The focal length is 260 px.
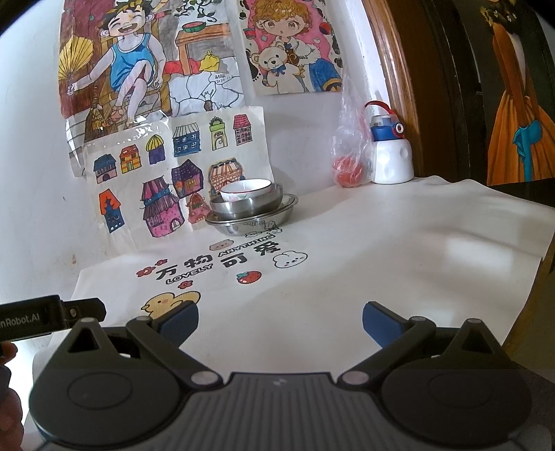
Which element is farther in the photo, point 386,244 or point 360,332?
point 386,244

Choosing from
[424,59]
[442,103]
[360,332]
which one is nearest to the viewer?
[360,332]

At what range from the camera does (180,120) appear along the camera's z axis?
16.86 inches

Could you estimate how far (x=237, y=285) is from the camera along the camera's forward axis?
10.64 inches

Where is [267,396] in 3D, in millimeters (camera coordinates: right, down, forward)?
(-3, 34, 49)

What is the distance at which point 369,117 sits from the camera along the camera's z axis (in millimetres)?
505

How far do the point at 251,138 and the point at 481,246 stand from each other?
457 millimetres

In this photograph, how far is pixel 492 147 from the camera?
0.60m

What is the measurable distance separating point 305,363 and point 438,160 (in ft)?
2.19

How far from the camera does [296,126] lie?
54.1 centimetres

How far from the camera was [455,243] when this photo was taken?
247 millimetres

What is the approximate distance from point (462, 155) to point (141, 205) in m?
0.88

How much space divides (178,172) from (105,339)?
0.45m

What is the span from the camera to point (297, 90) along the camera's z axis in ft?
1.69

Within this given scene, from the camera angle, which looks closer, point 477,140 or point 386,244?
point 386,244

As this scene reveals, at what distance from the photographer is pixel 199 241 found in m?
0.42

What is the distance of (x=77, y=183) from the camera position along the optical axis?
367mm

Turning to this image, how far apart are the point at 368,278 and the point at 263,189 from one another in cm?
23.1

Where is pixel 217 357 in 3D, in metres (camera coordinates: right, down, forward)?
(-0.048, 0.089, 0.177)

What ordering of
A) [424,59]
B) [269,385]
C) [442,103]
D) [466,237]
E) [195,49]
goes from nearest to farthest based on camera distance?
[269,385]
[466,237]
[195,49]
[424,59]
[442,103]

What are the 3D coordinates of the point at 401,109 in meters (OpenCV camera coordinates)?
(0.303, -0.328, 0.531)

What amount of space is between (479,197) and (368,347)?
381mm
